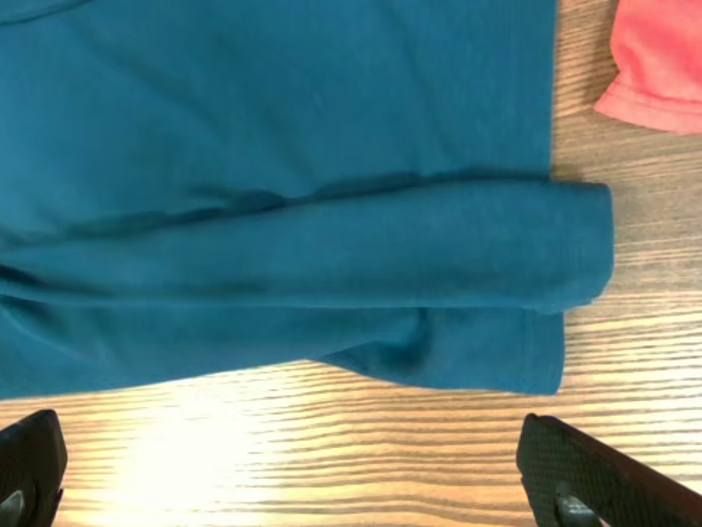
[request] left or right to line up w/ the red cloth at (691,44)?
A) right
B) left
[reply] A
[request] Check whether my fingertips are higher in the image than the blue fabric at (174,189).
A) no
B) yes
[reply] A
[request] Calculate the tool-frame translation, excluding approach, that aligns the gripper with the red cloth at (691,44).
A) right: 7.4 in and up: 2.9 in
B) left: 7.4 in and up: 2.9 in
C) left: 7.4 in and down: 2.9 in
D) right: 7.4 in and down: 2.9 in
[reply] A
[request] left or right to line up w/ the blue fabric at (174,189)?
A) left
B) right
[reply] A
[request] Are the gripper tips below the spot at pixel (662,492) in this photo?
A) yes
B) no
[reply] B
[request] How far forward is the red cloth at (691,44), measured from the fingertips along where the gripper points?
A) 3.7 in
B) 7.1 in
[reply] B
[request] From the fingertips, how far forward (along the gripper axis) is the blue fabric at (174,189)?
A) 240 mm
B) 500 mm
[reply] A
